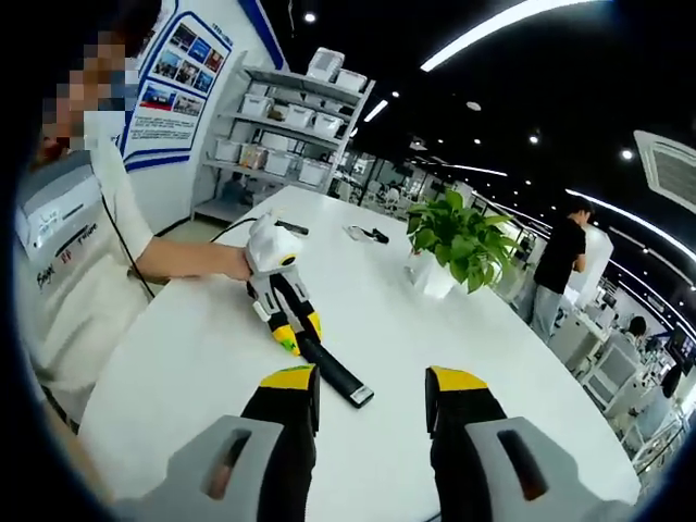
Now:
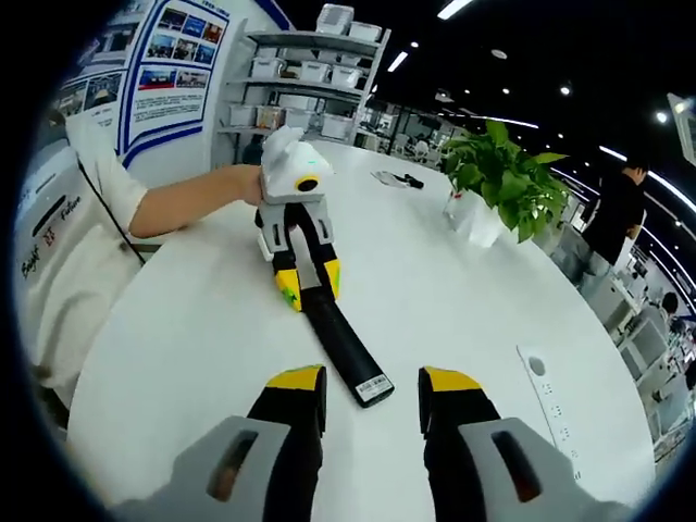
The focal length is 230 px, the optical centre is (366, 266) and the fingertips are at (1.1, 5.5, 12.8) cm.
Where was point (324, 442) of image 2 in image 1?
[317, 442]
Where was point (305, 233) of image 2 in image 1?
[283, 293]
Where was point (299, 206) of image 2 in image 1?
[279, 275]
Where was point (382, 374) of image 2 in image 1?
[363, 385]
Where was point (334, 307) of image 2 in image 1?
[319, 346]
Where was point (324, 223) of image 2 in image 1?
[299, 286]
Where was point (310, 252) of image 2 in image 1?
[290, 307]
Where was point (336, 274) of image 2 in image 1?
[318, 323]
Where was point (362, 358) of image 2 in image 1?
[348, 378]
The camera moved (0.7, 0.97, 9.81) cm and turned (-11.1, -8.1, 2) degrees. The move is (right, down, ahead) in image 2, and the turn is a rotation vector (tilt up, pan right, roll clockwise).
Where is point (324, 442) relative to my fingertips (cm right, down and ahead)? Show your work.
Same point in image 1: (317, 442)
Lens distortion: too large to triangulate
Depth by eye ≈ 14.5 cm
Right of the camera ≈ -3.4 cm
Down from the camera ≈ 14.4 cm
From the fingertips = (right, down, depth) - fingertips = (-3.4, 14.4, 14.5) - (1.1, 5.5, 12.8) = (-4.5, 8.9, 1.7) cm
Between the fingers? no
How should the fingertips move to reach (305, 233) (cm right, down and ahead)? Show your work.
Same point in image 1: (283, 293)
Lens distortion: too large to triangulate
Depth by eye ≈ 29.0 cm
Right of the camera ≈ -8.0 cm
Down from the camera ≈ -4.4 cm
From the fingertips = (right, down, depth) - fingertips = (-8.0, -4.4, 29.0) - (1.1, 5.5, 12.8) = (-9.1, -9.9, 16.2) cm
Between the fingers? no
